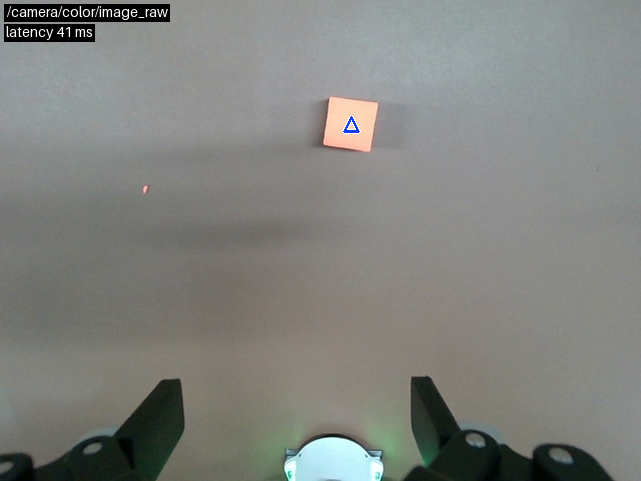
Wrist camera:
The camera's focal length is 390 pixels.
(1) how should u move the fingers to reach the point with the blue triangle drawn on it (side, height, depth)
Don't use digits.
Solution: right by forty-nine millimetres; up by one hundred sixty-eight millimetres; forward by three hundred forty-one millimetres
